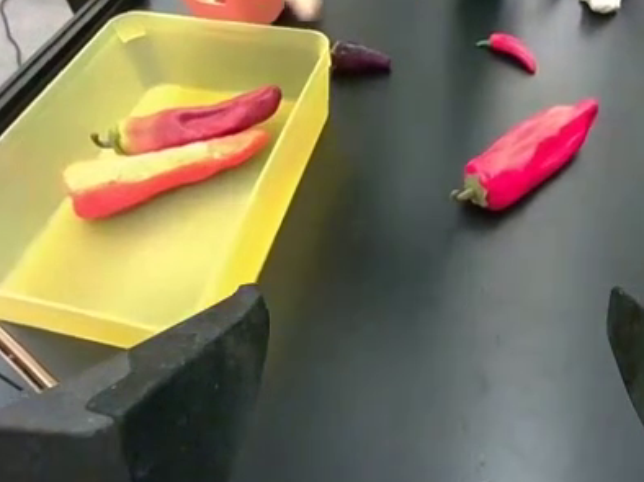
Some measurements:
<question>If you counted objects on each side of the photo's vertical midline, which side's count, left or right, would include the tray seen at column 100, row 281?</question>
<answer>Left.</answer>
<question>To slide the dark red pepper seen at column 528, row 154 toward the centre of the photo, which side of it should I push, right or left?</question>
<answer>Right.</answer>
